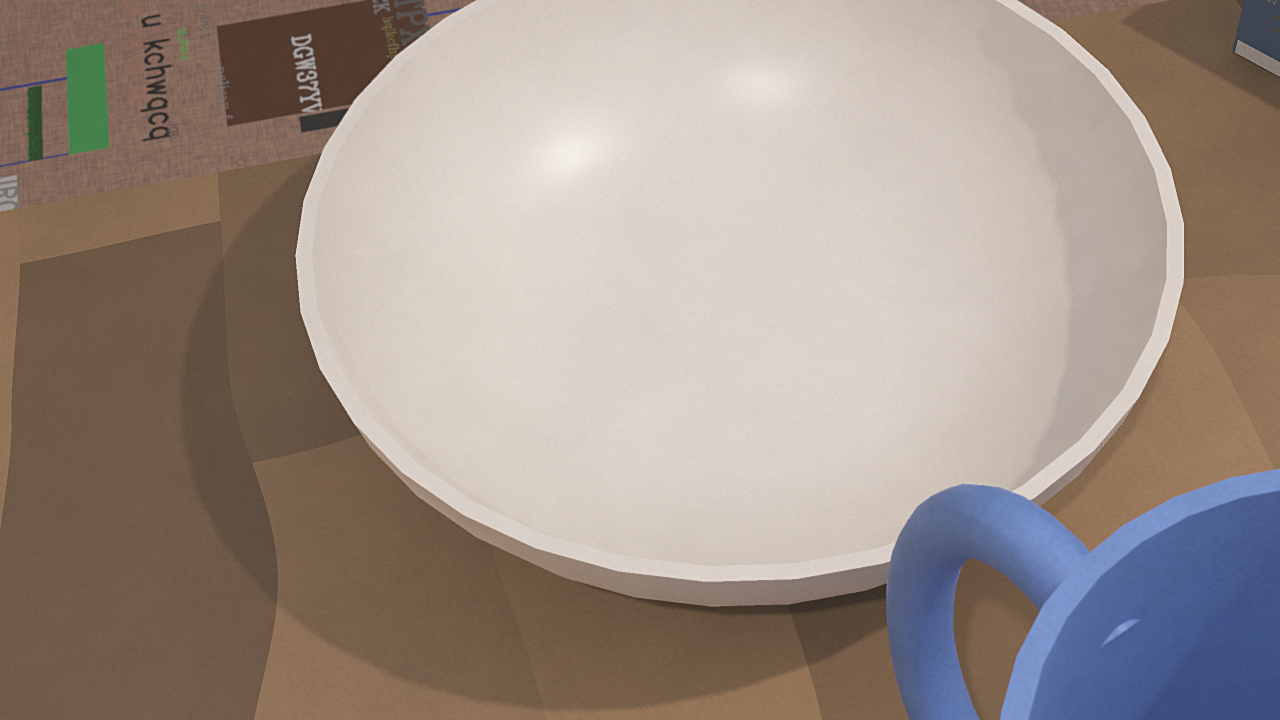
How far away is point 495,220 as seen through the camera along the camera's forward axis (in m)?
0.411

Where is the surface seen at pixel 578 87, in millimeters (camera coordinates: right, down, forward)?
(-13, -58, 423)

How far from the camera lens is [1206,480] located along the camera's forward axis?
14.74 inches

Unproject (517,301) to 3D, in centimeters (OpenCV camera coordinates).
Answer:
(-2.5, -1.2, 40.5)

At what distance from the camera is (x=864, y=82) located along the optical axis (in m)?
0.422

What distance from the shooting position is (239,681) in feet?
1.172

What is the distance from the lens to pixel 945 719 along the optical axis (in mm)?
301

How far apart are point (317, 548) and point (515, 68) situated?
0.111 m

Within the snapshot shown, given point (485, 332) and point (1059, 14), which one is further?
point (1059, 14)

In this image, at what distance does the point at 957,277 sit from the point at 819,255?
29 mm

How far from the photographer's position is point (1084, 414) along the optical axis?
0.355 meters

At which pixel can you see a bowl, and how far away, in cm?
[736, 278], 40.8 cm

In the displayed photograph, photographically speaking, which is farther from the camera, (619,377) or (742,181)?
(742,181)

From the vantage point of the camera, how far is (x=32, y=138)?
1436 mm

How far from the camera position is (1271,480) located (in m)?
0.235

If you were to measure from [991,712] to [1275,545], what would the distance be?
0.110m

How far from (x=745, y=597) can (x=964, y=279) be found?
0.355ft

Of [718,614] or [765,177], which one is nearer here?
[718,614]
